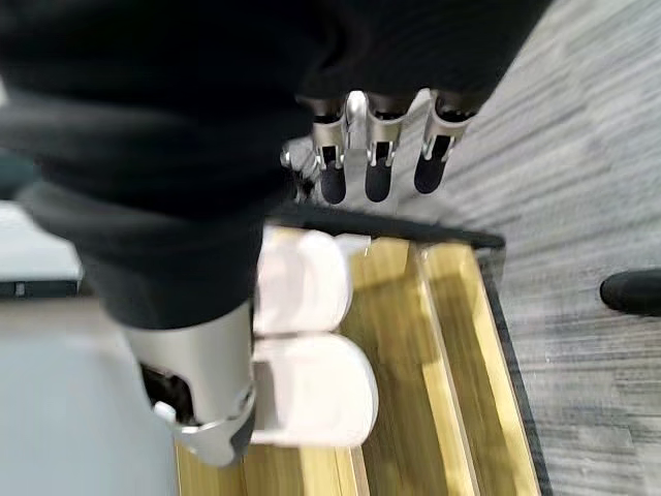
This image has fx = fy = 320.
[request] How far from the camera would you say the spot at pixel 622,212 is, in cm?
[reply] Roughly 49 centimetres.
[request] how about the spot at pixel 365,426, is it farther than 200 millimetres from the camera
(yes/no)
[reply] Yes.
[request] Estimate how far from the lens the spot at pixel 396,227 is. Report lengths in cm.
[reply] 40 centimetres or so.
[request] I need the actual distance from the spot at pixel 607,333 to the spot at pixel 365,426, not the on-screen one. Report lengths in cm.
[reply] It comes to 48 centimetres.
